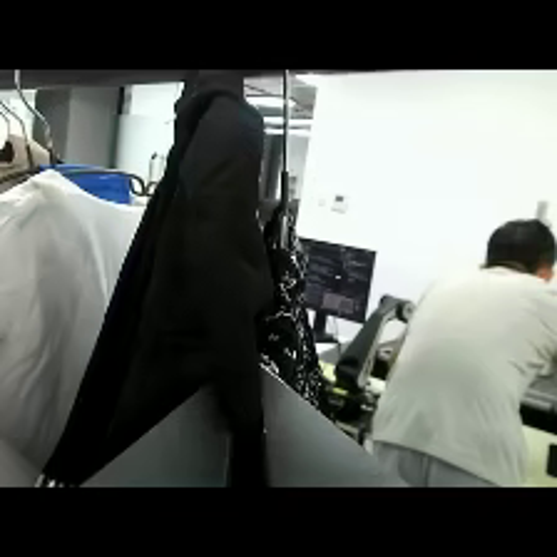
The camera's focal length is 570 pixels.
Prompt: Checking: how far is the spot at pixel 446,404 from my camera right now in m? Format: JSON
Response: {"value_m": 1.44}

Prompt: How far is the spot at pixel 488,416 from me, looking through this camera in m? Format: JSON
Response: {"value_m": 1.40}

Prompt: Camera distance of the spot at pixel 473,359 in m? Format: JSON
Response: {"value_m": 1.43}

